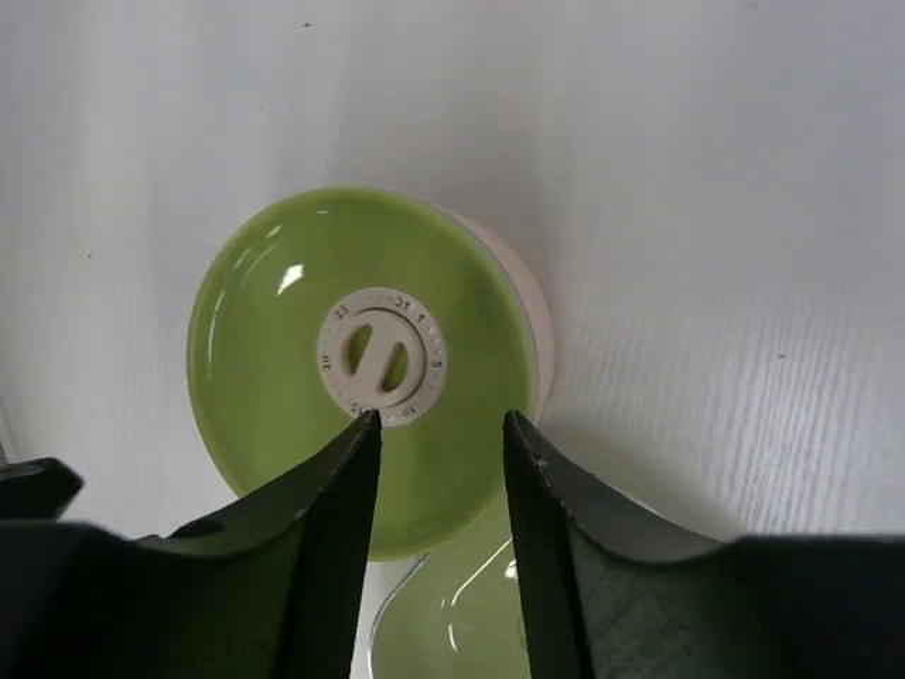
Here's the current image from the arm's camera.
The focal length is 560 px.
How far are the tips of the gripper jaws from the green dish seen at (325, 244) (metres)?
0.063
